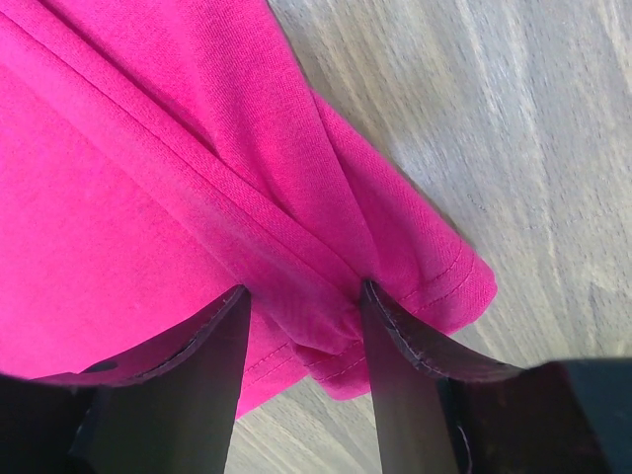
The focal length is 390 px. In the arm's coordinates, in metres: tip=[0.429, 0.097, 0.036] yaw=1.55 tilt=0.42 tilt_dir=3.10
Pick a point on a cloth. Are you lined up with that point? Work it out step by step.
Cloth: at (176, 167)
Spot straight below the gripper: (304, 290)
Error right in the picture ≈ -0.040 m
Error up in the picture ≈ 0.049 m
Picture right, in the arm's axes = (cos(yaw), sin(yaw)) = (cos(1.55), sin(1.55)) = (0.021, 1.000)
Picture up, in the arm's axes = (-sin(yaw), cos(yaw)) = (-1.000, 0.021)
Move = error right × picture right + error up × picture up = -0.040 × (0.021, 1.000) + 0.049 × (-1.000, 0.021) = (-0.050, -0.039) m
New position = tip + move = (0.429, 0.097) + (-0.050, -0.039) = (0.379, 0.058) m
Distance to move = √((-0.050)² + (-0.039)²) = 0.063 m
Lined up (within 0.02 m)? 0.063 ≥ 0.02, so no
